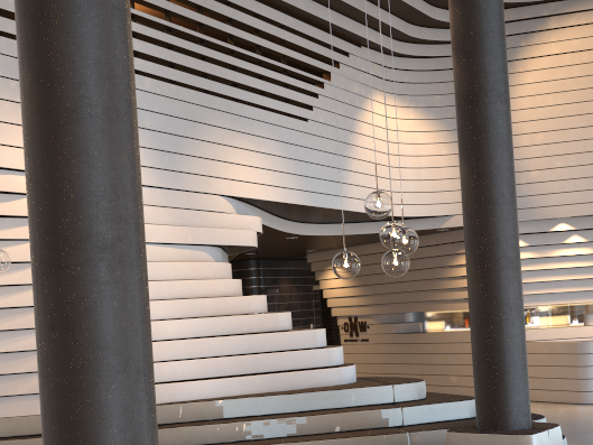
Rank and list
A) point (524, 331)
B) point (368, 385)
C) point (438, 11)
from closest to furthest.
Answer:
point (524, 331), point (368, 385), point (438, 11)

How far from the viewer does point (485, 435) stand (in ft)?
22.1

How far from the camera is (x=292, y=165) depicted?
466 inches

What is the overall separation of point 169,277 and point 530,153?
24.2 ft

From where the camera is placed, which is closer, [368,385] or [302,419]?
[302,419]

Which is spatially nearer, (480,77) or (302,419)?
(480,77)

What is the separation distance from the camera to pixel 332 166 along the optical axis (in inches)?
505

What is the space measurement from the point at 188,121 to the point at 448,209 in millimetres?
6040

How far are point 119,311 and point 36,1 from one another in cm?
100

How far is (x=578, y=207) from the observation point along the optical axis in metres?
14.5

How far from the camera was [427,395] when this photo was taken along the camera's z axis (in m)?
9.48

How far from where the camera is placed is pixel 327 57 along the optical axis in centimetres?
1313

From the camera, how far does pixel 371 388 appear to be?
877 centimetres

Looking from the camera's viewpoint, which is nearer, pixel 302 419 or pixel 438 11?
pixel 302 419

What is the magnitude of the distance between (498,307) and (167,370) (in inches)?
119

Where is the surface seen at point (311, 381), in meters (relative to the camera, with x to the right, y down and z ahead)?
(0.13, 1.45, 8.94)

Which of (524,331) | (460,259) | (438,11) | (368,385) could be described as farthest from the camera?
(460,259)

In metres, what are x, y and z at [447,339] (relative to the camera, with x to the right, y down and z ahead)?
(2.51, 1.95, 16.57)

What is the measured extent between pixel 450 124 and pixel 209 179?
5884mm

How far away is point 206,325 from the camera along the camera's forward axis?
885 centimetres

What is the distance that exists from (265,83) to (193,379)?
4075 mm

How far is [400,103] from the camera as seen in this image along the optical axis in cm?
1484

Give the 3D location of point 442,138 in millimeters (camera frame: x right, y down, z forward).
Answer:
(2148, -1228, 15032)
